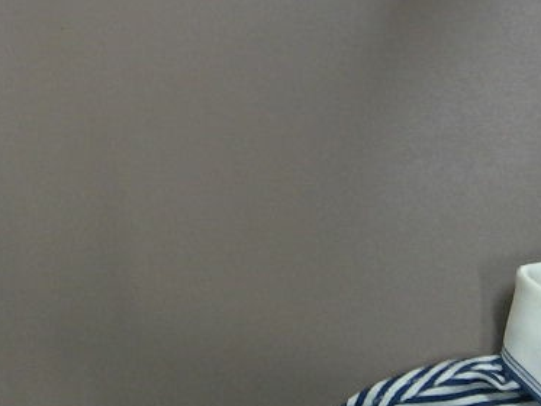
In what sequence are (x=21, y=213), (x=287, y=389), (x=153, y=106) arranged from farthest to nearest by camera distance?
1. (x=153, y=106)
2. (x=21, y=213)
3. (x=287, y=389)

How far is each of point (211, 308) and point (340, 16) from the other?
0.173 metres

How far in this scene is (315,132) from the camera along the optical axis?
345 mm

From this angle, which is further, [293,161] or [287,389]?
[293,161]

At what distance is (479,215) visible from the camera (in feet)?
1.091

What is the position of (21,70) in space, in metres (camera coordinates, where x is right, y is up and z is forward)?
(-0.135, 0.072, 0.354)

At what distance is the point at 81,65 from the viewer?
1.168 feet

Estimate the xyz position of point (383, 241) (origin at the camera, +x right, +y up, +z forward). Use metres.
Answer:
(0.053, -0.018, 0.326)

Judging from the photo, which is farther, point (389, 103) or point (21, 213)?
point (389, 103)

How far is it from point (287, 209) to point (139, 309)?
0.085m

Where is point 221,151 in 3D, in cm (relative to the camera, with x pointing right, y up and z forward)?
(-2.5, 2.6, 34.0)

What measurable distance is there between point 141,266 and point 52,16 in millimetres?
155

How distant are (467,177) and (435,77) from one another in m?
0.057

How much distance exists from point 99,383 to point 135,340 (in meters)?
0.025

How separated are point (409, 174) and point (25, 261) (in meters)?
0.192

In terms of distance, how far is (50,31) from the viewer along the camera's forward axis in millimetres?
363

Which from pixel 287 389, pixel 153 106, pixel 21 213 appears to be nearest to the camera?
pixel 287 389

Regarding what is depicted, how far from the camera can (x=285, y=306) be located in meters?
0.314

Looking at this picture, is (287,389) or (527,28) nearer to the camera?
(287,389)

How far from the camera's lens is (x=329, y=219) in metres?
0.329

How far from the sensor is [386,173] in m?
0.338

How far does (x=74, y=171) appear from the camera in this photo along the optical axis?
33.5 centimetres

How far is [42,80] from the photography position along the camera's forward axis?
0.352 meters
